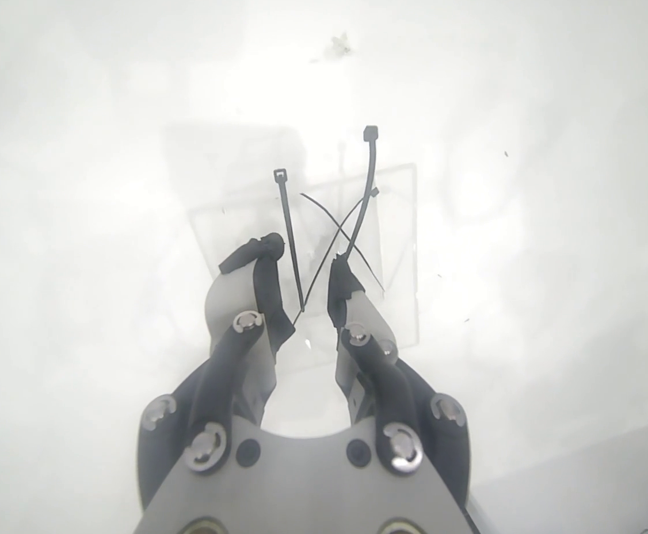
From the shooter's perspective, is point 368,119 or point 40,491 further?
point 40,491

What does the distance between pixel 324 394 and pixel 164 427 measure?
15.8cm

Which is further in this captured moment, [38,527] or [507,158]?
[38,527]

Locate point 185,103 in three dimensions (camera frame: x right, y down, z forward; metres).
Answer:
(-0.067, -0.079, 0.120)

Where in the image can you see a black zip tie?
(290, 240)

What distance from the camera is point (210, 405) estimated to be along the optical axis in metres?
0.066

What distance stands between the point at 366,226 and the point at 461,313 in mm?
101

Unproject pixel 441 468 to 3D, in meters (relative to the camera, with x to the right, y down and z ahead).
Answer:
(0.027, 0.048, 0.062)

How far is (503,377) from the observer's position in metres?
0.226

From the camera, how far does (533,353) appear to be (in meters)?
0.220

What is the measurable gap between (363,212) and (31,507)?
1.231 ft

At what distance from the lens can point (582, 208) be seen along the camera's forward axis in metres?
0.175

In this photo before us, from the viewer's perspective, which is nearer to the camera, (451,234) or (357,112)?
(357,112)

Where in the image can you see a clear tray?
(403,257)

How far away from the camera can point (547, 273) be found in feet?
0.627

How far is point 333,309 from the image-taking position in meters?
0.121

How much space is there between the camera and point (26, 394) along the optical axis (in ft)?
0.541

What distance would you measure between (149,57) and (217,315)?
0.393 feet

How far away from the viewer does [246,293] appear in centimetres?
10.8
